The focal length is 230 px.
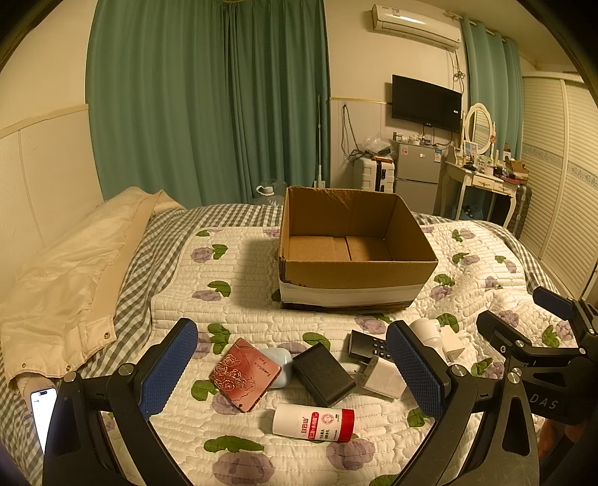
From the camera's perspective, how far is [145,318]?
291mm

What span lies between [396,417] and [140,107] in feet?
4.717

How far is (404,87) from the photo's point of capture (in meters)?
1.438

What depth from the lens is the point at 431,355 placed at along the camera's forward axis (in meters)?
0.073

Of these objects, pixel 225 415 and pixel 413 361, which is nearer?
pixel 413 361

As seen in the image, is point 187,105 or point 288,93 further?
point 288,93

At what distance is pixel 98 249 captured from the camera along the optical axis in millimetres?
416

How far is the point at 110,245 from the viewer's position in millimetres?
444

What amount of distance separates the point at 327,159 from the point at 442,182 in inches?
45.10

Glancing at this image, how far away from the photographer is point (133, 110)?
31.16 inches

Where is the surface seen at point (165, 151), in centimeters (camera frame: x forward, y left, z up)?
(109.7, 72.3, 60.6)

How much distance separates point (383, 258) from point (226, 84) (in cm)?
217.5

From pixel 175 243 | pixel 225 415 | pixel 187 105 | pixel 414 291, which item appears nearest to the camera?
pixel 225 415

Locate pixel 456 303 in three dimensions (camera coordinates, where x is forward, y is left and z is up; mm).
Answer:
(307, -278, -78)

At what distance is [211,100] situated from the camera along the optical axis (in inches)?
57.17

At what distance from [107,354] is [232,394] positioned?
0.172 metres

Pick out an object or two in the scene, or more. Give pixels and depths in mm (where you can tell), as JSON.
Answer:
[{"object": "pale blue earbud case", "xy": [284, 369], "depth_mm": 236}, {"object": "open empty cardboard box", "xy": [355, 277], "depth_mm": 279}, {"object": "pink rose-embossed case", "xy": [245, 374], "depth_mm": 231}, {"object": "red cap", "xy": [347, 425], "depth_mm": 166}, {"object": "cream jacket", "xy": [64, 280]}, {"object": "black block", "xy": [323, 374], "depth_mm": 212}]

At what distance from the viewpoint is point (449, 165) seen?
162.7 cm
